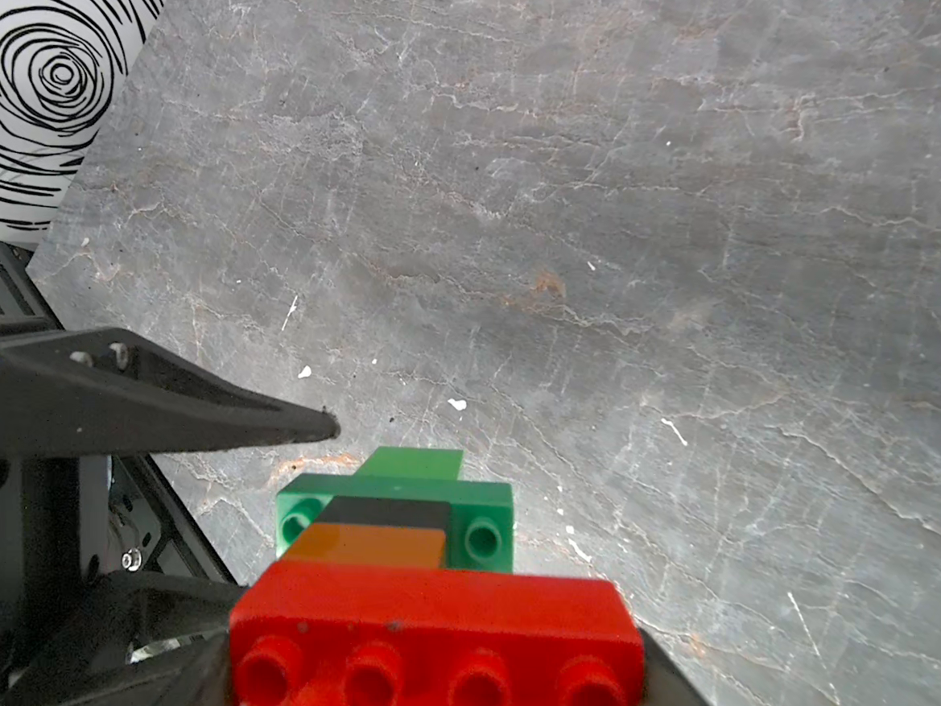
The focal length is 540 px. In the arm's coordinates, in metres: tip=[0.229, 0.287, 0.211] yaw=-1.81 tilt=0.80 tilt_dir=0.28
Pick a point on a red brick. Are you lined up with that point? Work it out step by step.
Red brick: at (435, 695)
Where the gripper would land if lowered straight down: (430, 657)
Offset right in the image ≈ 0.012 m
Offset up in the image ≈ 0.003 m
Image right, in the arm's axes = (cos(yaw), sin(yaw)) = (cos(-1.81), sin(-1.81)) = (-0.237, -0.972)
Image up, in the arm's axes = (-sin(yaw), cos(yaw)) = (0.972, -0.237)
Move = offset right · image right + offset up · image up = 0.012 · (-0.237, -0.972) + 0.003 · (0.972, -0.237) = (0.000, -0.012) m
Target = tip + move = (0.229, 0.287) + (0.000, -0.012) = (0.229, 0.275) m
Length of the move = √(0.000² + (-0.012)²) = 0.012 m
Lined up (within 0.02 m)? 0.012 < 0.02, so yes
